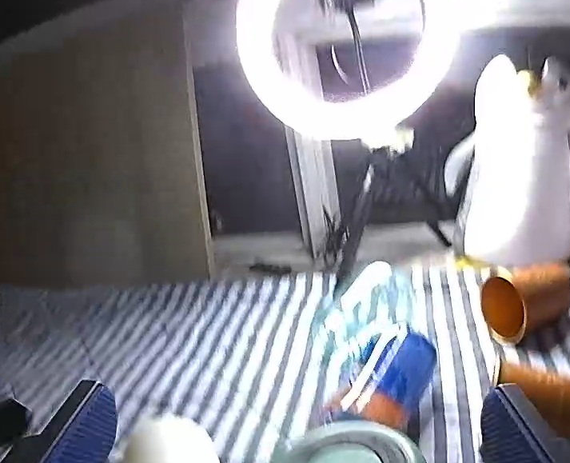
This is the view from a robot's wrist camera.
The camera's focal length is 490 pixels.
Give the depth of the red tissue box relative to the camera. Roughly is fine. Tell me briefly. I can't spot any red tissue box.
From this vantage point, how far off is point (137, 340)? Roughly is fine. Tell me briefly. 0.59 meters.
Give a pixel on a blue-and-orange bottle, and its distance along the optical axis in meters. (387, 375), 0.36 meters
